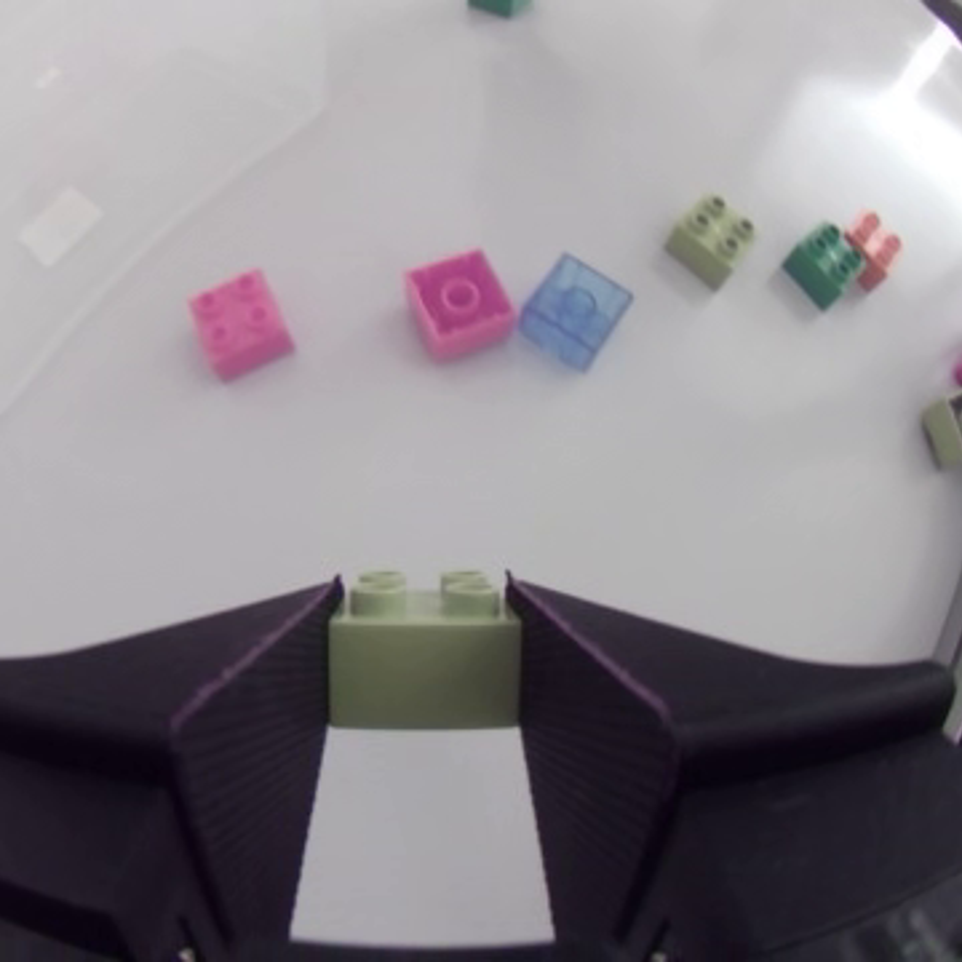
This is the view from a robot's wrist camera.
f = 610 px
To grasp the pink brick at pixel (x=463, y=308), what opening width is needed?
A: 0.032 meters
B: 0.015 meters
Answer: A
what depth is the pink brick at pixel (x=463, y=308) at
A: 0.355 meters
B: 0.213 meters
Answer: B
